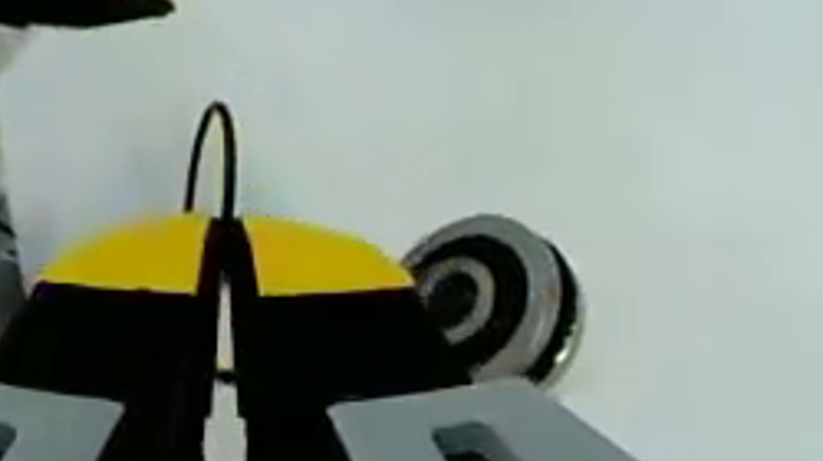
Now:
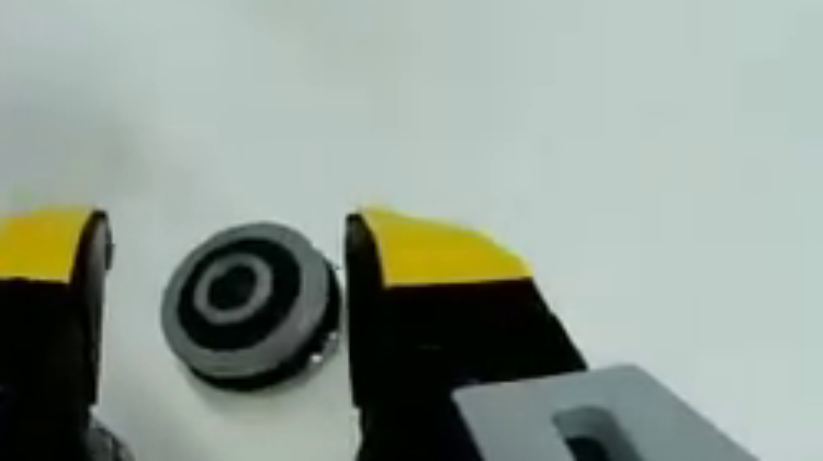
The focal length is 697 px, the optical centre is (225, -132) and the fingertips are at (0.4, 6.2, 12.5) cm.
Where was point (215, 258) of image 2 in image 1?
[428, 267]
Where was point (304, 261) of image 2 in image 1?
[529, 258]
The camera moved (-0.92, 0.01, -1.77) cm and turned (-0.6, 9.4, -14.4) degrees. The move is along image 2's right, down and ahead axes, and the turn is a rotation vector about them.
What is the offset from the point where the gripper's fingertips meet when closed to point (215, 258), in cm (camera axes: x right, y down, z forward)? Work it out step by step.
Match in image 1: (428, 267)
Lens distortion: too large to triangulate
Estimated depth ≈ 14.8 cm
Right of the camera ≈ -0.2 cm
Down from the camera ≈ 9.3 cm
Offset = (right, down, depth) - fingertips = (-0.2, 9.3, 14.8) - (0.4, 6.2, 12.5) = (-0.6, 3.1, 2.3) cm
Would closing now pinch that exact spot? no
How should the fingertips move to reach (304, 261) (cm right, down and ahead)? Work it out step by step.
Match in image 1: (529, 258)
Lens distortion: too large to triangulate
Estimated depth ≈ 13.7 cm
Right of the camera ≈ 1.8 cm
Down from the camera ≈ 8.8 cm
Offset = (right, down, depth) - fingertips = (1.8, 8.8, 13.7) - (0.4, 6.2, 12.5) = (1.4, 2.6, 1.2) cm
Would closing now pinch that exact spot? no
